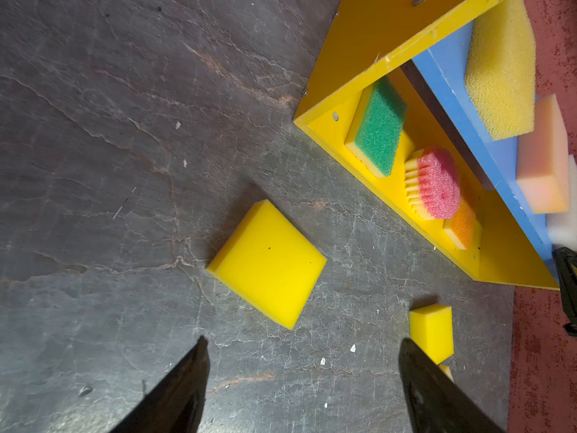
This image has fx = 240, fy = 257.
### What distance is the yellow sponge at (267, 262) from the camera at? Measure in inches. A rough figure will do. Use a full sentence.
Along the camera's viewing axis, the yellow sponge at (267, 262) is 8 inches out.

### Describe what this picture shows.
Yellow blocks lie on a dark, stone-like surface between two black gripper fingers, beside a yellow and blue shelf-like holder containing colorful sponges.

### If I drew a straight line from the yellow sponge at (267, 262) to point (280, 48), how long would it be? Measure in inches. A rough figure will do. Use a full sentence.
Point (280, 48) lies at a distance from the yellow sponge at (267, 262) of about 8 inches.

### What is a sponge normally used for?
Cleaning and wiping surfaces

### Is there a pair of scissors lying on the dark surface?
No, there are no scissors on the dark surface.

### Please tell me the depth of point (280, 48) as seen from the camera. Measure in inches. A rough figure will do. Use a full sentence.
The distance from the camera to point (280, 48) is 10 inches.

